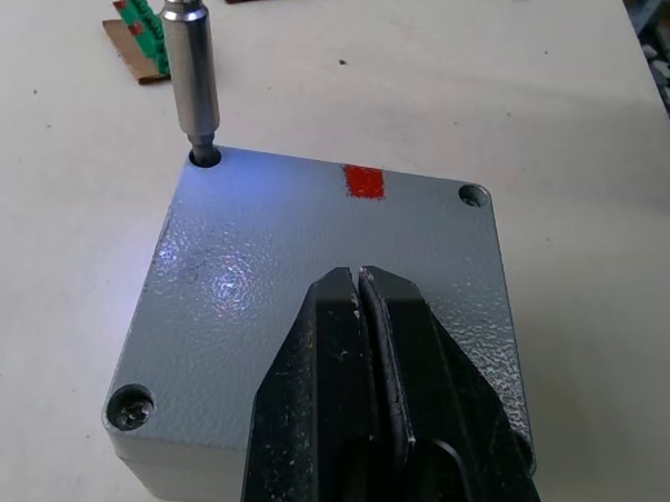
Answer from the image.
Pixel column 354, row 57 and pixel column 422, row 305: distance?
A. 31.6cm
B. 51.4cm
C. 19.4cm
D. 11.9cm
C
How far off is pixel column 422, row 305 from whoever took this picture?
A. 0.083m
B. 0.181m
A
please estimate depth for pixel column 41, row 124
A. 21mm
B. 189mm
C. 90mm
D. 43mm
B
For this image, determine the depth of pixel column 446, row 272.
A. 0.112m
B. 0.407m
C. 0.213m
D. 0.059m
A
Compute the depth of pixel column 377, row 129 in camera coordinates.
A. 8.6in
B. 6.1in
A
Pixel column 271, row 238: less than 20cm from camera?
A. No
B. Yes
B
